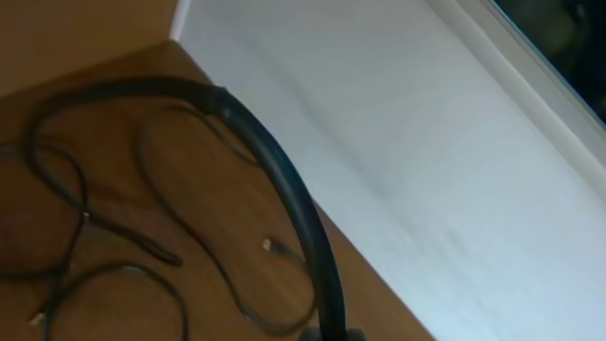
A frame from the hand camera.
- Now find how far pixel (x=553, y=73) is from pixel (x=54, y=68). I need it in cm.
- 60.8cm
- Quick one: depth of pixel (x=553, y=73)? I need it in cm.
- 43.2cm
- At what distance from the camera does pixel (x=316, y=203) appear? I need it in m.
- 0.737m
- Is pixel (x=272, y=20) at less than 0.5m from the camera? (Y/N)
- N
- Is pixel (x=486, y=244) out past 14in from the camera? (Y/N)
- Y
